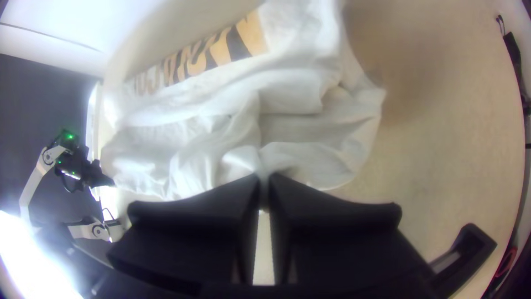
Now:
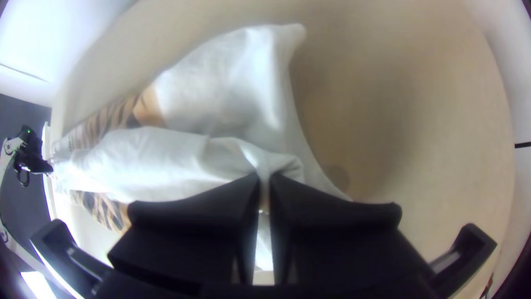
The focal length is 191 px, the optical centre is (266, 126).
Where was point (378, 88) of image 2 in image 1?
[401, 30]
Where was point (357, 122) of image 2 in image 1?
[388, 47]
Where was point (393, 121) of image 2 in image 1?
[412, 50]
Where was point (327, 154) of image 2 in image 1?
[370, 65]
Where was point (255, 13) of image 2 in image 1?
out of view
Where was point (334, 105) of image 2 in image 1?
[373, 37]
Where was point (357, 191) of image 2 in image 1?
[391, 90]
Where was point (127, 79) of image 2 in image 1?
[212, 25]
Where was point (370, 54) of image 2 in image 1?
[395, 11]
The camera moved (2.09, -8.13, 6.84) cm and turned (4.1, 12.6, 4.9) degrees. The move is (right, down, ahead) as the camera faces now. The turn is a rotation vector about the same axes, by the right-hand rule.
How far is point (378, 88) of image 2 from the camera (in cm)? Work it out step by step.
Same point in image 1: (401, 30)
Lens distortion: too large to triangulate
Estimated depth ≈ 12.8 cm
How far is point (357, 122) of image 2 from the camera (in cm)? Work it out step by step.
Same point in image 1: (388, 47)
Lens distortion: too large to triangulate
Estimated depth ≈ 13.0 cm
